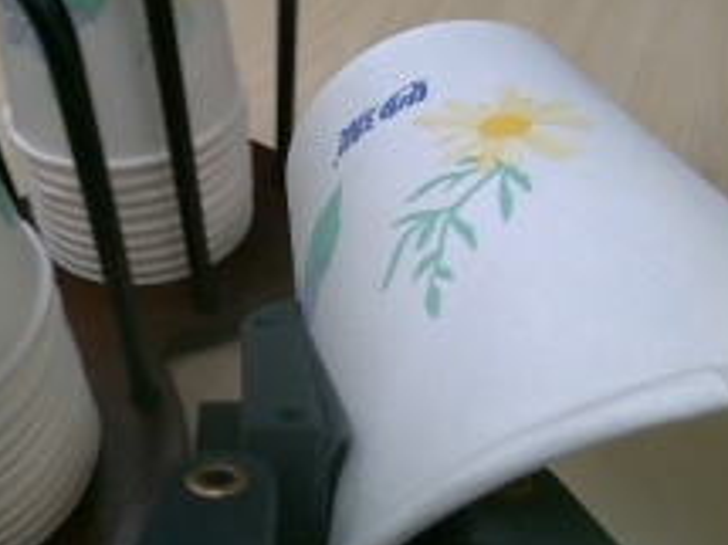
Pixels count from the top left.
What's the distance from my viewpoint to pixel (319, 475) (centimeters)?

7.6

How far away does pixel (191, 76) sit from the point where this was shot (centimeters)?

18.8

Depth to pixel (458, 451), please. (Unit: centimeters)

6.8

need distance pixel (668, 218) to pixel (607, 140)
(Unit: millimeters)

18

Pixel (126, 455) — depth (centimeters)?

17.9

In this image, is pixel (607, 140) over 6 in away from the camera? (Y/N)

N

